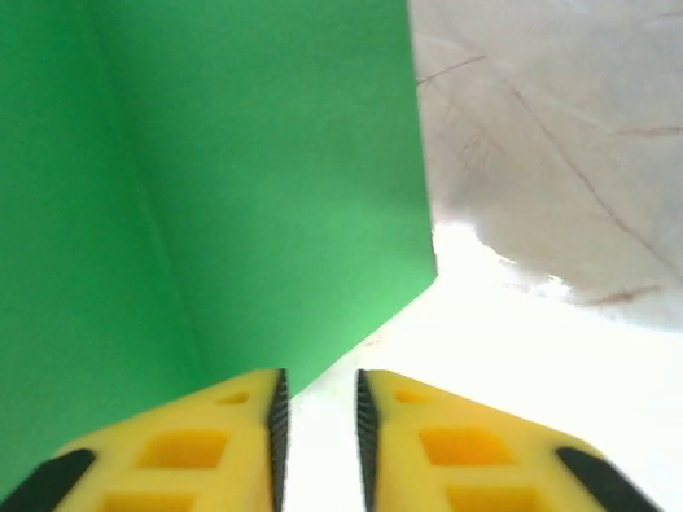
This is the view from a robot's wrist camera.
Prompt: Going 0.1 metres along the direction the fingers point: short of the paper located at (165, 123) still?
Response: No

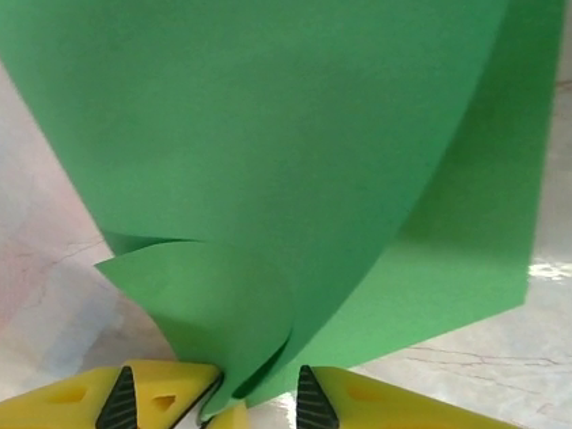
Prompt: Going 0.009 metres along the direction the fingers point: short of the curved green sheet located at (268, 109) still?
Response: Yes

